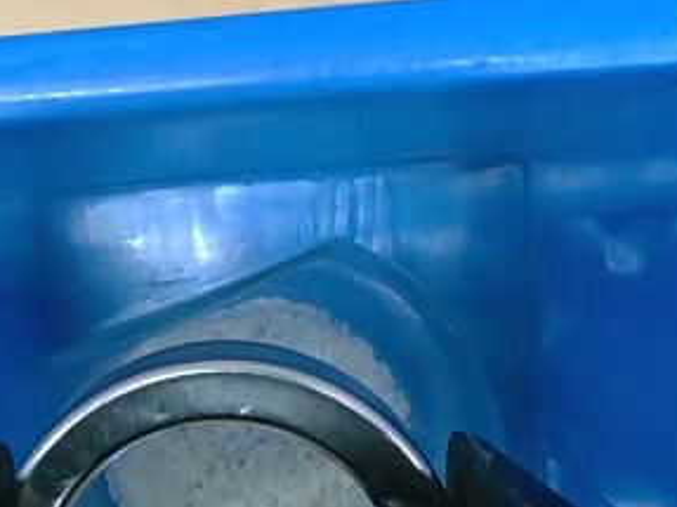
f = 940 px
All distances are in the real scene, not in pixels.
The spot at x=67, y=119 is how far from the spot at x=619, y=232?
10 centimeters
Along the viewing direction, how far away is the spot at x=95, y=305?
24 centimeters
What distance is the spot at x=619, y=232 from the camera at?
18 centimeters
